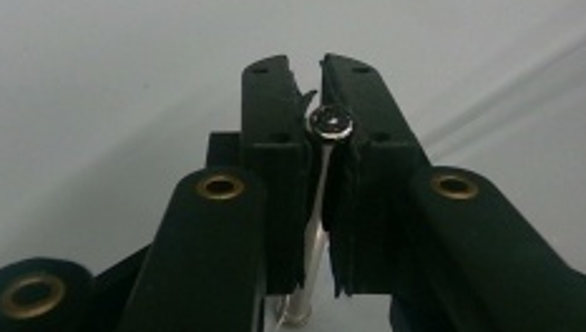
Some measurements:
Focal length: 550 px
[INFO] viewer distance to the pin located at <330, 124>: 8.9cm.
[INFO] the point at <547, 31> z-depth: 20.3cm.
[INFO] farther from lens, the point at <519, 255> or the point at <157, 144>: The point at <157, 144>.
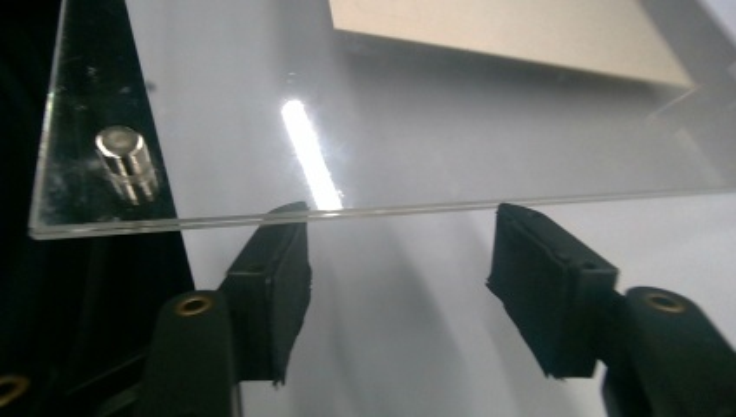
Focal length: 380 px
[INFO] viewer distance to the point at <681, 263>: 15.5cm.
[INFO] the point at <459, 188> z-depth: 13.8cm.
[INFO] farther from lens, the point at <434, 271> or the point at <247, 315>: The point at <434, 271>.
